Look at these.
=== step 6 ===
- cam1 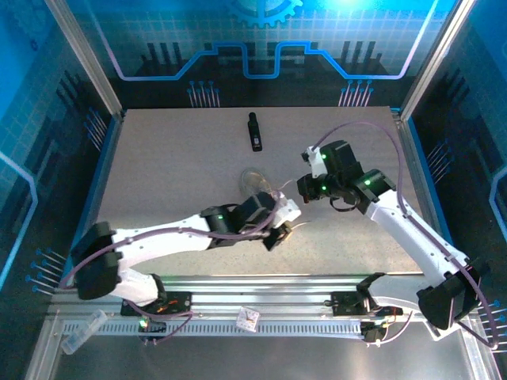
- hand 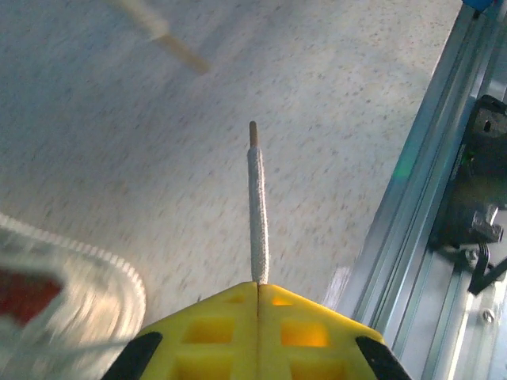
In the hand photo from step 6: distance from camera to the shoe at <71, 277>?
5.9 in
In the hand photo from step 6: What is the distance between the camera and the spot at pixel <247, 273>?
9.5 in
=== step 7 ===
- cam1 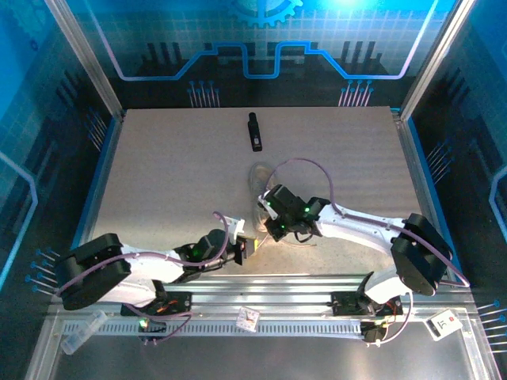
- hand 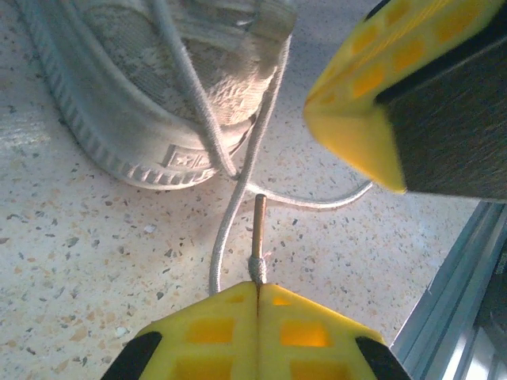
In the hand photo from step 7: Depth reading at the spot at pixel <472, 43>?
2.5 in
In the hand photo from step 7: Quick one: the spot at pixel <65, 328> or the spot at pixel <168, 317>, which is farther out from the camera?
the spot at pixel <65, 328>
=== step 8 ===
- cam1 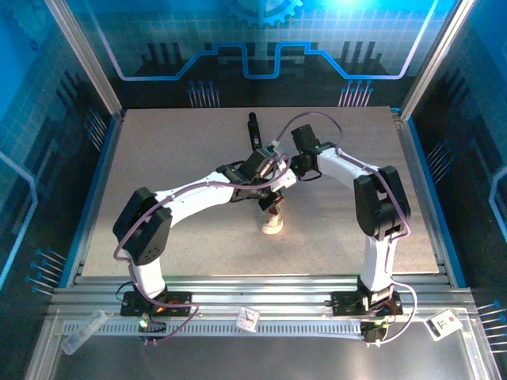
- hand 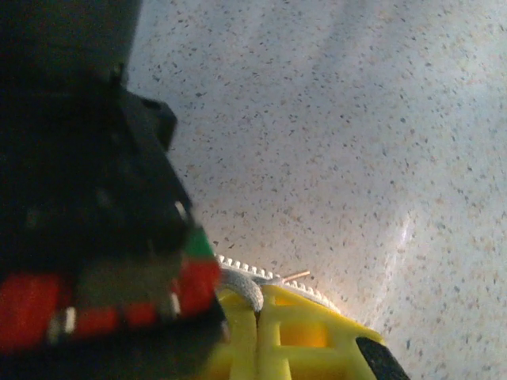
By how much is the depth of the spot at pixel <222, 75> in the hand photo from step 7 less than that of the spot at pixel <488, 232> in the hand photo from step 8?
4.1 in
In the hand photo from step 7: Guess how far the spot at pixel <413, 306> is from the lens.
8.6 in
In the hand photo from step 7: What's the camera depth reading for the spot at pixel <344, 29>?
13.2 in
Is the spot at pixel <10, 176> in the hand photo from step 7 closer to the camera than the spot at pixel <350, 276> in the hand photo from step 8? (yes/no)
yes
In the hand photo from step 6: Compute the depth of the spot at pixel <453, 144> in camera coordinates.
12.6 in
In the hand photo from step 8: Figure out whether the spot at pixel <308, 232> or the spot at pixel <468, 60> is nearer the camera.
the spot at pixel <308, 232>
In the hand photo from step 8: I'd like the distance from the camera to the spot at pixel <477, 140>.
8.6 in
